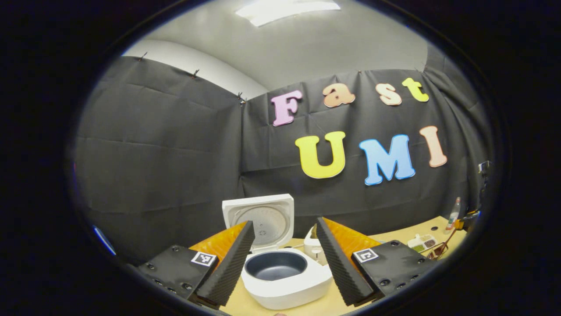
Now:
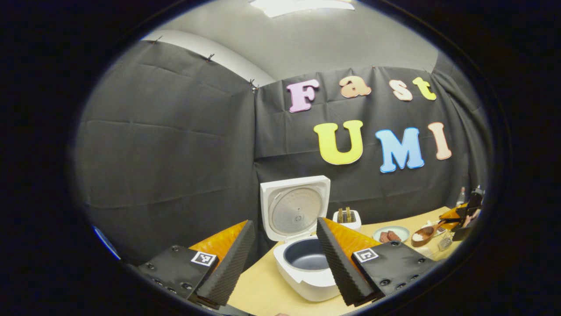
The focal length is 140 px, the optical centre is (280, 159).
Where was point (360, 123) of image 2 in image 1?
[342, 134]
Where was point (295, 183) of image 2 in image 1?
[254, 202]
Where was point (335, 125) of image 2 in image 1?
[316, 138]
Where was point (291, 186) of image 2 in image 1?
[250, 205]
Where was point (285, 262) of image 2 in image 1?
[247, 274]
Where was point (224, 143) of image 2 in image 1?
[210, 158]
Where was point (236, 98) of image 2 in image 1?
[223, 113]
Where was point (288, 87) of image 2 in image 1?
[272, 99]
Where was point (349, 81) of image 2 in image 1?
[332, 90]
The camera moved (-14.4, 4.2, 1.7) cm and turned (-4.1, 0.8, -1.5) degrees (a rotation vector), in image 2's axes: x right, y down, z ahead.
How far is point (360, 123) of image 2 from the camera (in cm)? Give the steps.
Same point in image 1: (342, 134)
Lens distortion: too large to triangulate
Estimated depth ≈ 82.3 cm
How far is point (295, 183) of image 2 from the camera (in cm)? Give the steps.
Same point in image 1: (254, 202)
Lens distortion: too large to triangulate
Estimated depth ≈ 42.9 cm
